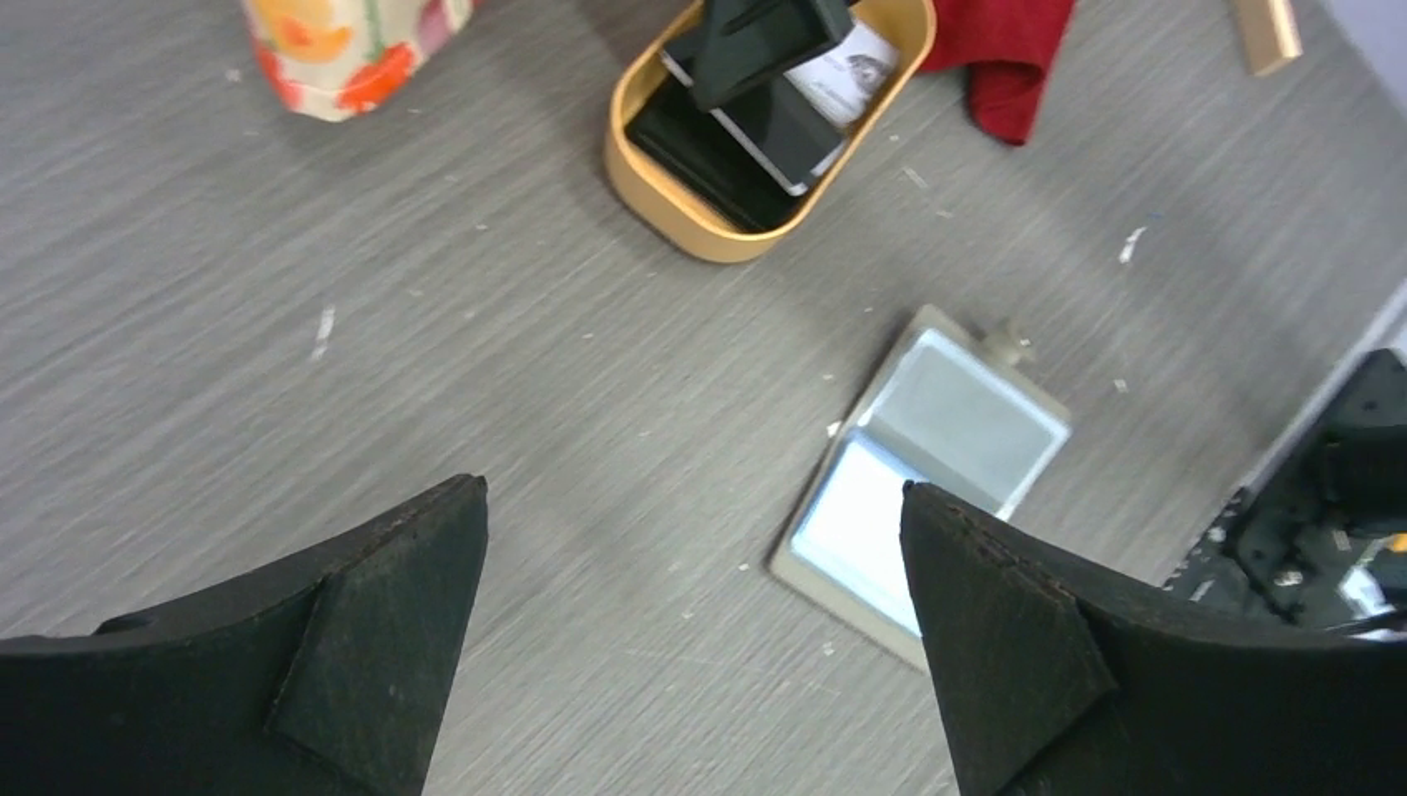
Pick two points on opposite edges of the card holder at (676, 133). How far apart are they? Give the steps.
Real span ≈ 8.9 cm
Opposite edges: (646, 104), (783, 221)
Span in pixels = √((783 - 646)² + (221 - 104)²) = 180 px
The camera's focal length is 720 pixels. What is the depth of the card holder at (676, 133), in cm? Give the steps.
Depth = focal length · real span / span in pixels = 720 · 8.9 / 180 = 35.6 cm
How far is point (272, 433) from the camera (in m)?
0.30
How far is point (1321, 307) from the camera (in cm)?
46.6
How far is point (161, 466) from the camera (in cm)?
28.4
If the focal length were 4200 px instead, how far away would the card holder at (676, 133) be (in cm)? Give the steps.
Depth = focal length · real span / span in pixels = 4200 · 8.9 / 180 = 207.7 cm
